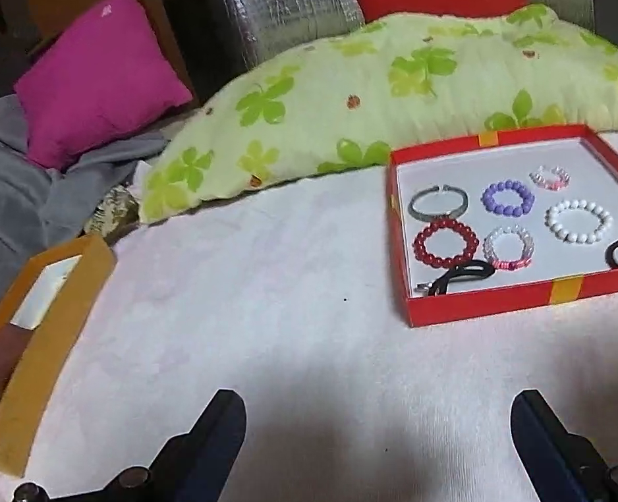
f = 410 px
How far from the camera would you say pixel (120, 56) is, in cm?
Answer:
It's roughly 73.8 cm from the lens.
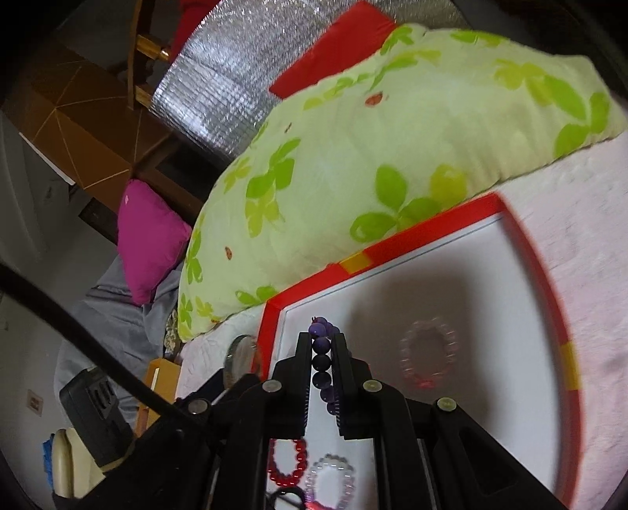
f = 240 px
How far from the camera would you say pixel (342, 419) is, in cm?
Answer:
It's roughly 7.0 cm from the lens.
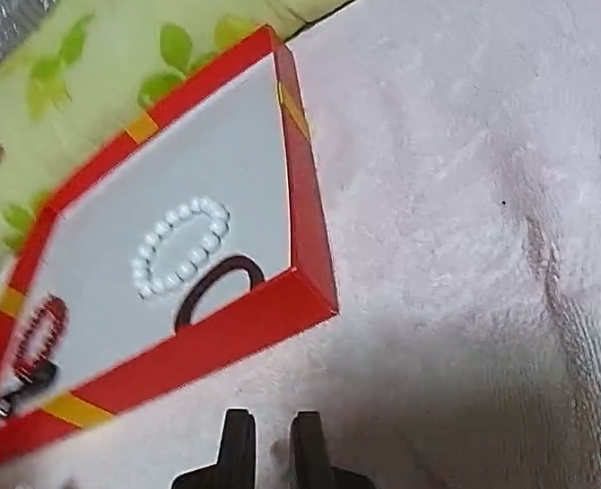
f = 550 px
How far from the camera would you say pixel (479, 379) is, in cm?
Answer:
It's roughly 16.2 cm from the lens.
